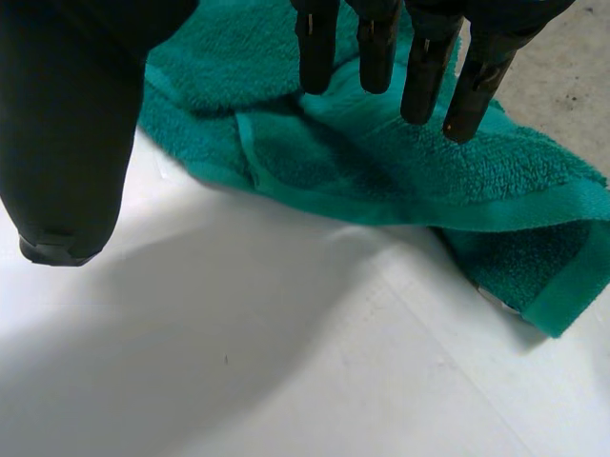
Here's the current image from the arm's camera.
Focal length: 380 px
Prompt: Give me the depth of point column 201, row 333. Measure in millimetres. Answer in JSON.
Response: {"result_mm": 136}

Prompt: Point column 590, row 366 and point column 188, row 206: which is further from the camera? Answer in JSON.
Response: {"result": "point column 590, row 366"}

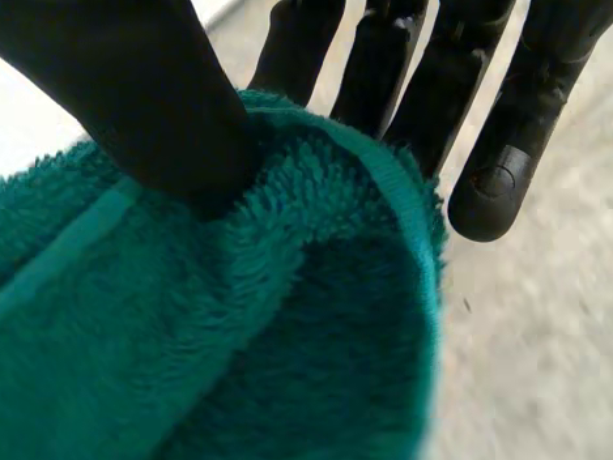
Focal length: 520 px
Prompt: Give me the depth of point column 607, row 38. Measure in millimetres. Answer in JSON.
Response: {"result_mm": 643}

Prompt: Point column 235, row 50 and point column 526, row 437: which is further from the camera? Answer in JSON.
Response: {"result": "point column 235, row 50"}

